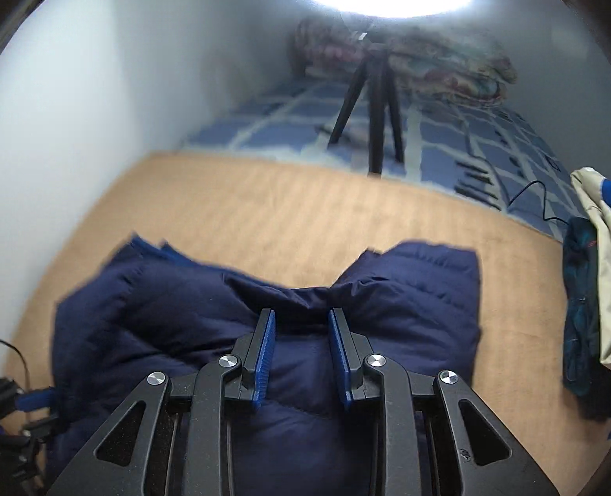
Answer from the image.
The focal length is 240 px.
(1) Estimate how far the point at (467, 219) lies from the black tripod located at (373, 106) in the physical scene. Answer in inches. Use a full sentence.
Solution: The black tripod located at (373, 106) and the point at (467, 219) are 7.7 in apart.
(2) The point at (128, 226) vs the blue checked sheet located at (463, 149), which is nearer the lens? Use a full sentence.
Solution: Out of the point at (128, 226) and the blue checked sheet located at (463, 149), closest to the camera is the point at (128, 226).
(3) Quick one: the point at (414, 396) or the black tripod located at (373, 106), which is farther out from the camera? Use a full sentence.
Solution: Of the black tripod located at (373, 106) and the point at (414, 396), the more remote from the camera is the black tripod located at (373, 106).
(4) Estimate depth: the tan blanket located at (267, 212). Answer in inches. Use a full sentence.
Solution: The tan blanket located at (267, 212) sits 11.0 in from the camera.
(5) closest to cam between the point at (265, 297) and the point at (225, 126)? Use a full sentence.
Solution: Weighing the point at (265, 297) against the point at (225, 126) for camera distance, the nearer is the point at (265, 297).
(6) Which is the more faraway one, the point at (237, 73) or the point at (467, 219)? Use a full sentence.
Solution: Between the point at (237, 73) and the point at (467, 219), the object deeper in the scene is the point at (237, 73).
(7) What depth would a depth sensor at the camera report for the point at (437, 221)? Answer in inches. Use a full sentence.
Solution: The distance from the camera to the point at (437, 221) is 10.2 in.
(8) How long would a straight line from the tan blanket located at (267, 212) to the blue checked sheet located at (463, 149) be? Answer in inches. Use a full sentence.
Solution: The blue checked sheet located at (463, 149) lies at a distance from the tan blanket located at (267, 212) of about 21.1 in.
